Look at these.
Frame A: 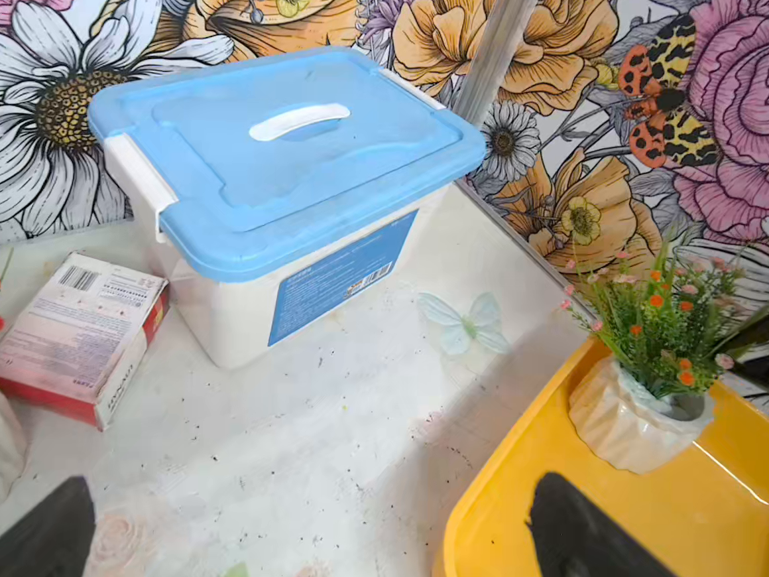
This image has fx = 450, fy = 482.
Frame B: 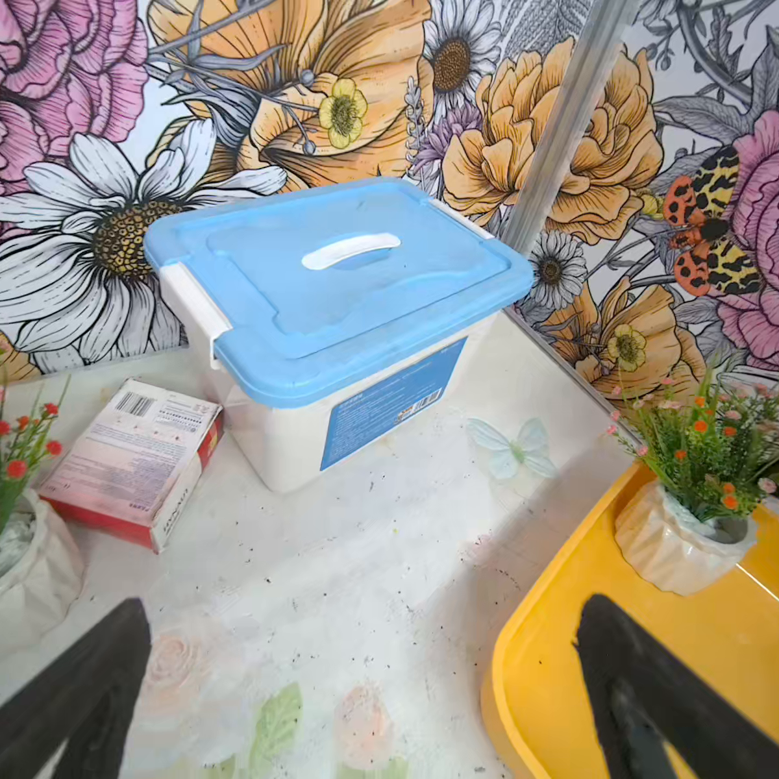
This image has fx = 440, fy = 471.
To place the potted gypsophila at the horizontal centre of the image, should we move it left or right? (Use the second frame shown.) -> Left.
